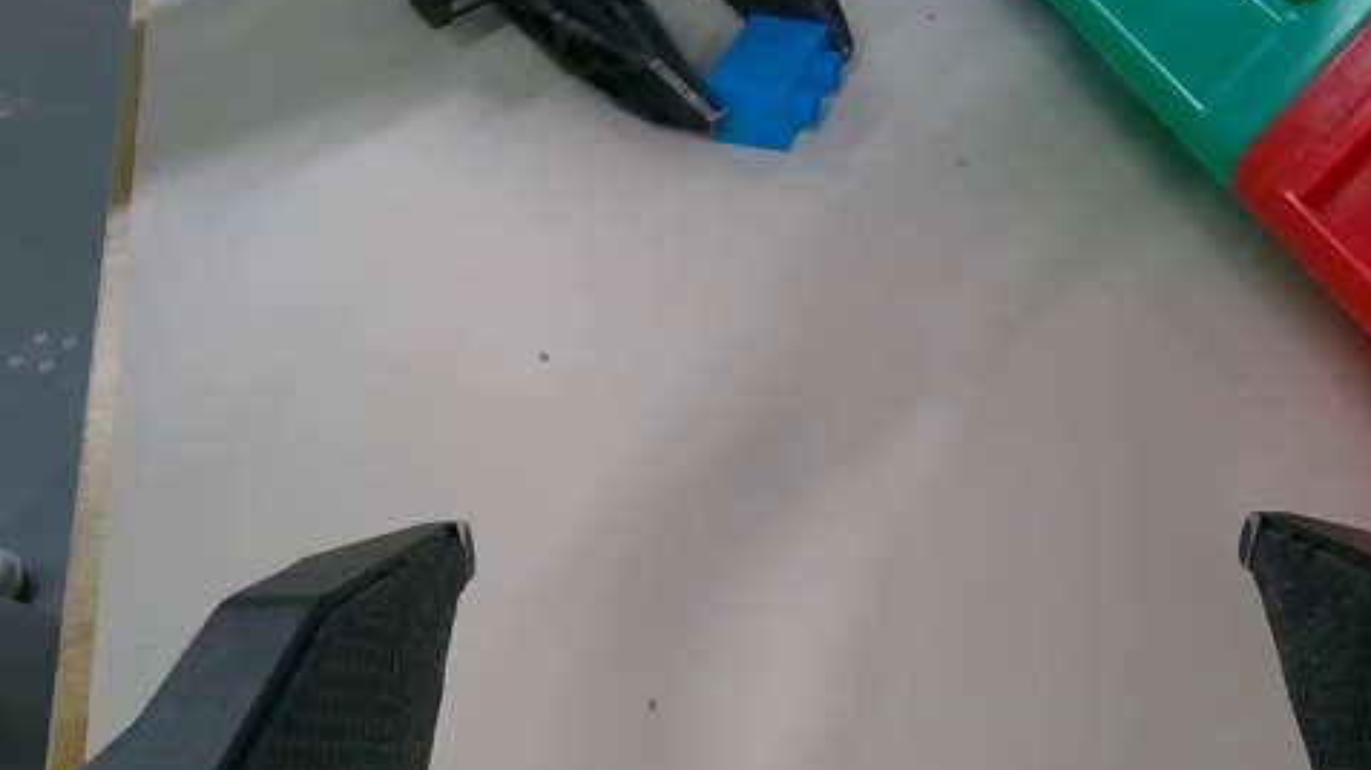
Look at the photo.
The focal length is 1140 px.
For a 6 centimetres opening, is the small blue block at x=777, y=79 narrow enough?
Yep.
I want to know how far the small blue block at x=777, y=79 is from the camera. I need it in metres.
Looks like 0.252 metres.
